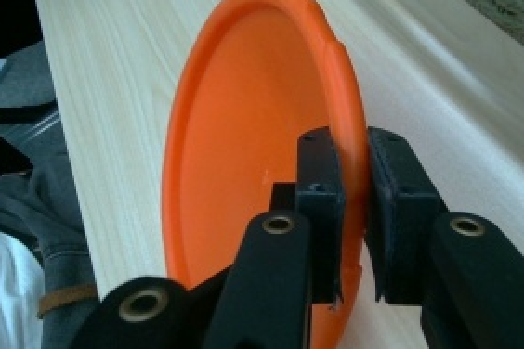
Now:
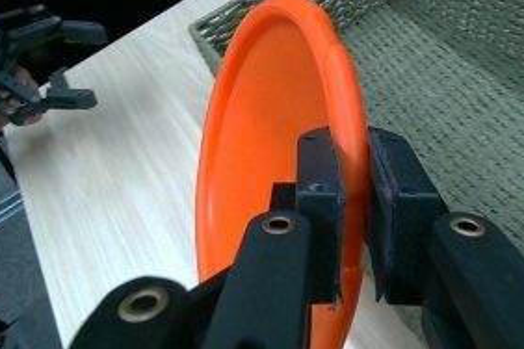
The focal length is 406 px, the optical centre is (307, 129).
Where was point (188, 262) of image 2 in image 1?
hidden
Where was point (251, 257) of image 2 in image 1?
on the gripper
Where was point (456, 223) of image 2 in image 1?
on the gripper
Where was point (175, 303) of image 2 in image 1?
on the gripper
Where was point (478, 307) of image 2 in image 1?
on the gripper
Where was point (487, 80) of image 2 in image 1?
out of view
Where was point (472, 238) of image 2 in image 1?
on the gripper
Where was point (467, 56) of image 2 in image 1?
out of view
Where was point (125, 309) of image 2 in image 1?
on the gripper
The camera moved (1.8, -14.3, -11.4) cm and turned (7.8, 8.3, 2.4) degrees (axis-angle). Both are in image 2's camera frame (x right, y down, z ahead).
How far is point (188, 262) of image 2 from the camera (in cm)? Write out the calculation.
Same point in image 1: hidden, so can't triangulate
Estimated depth ≈ 37.3 cm
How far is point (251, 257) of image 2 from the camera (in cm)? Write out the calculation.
Same point in image 1: it moves with the camera, so can't triangulate
Estimated depth ≈ 6.2 cm
